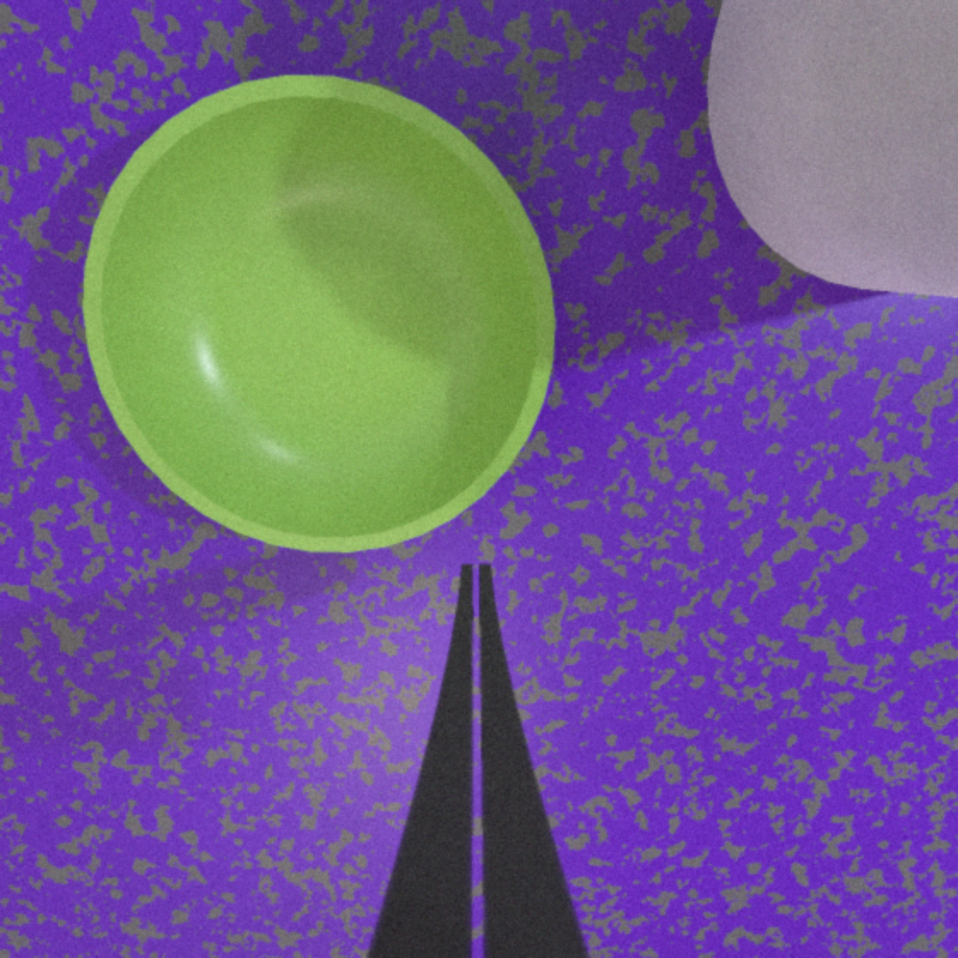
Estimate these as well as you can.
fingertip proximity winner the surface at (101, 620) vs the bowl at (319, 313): bowl
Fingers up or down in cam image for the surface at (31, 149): up
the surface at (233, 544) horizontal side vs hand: left
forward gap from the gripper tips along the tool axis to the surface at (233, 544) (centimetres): 3.2
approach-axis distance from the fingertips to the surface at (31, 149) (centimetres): 3.0
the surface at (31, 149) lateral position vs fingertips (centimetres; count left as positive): +8.3
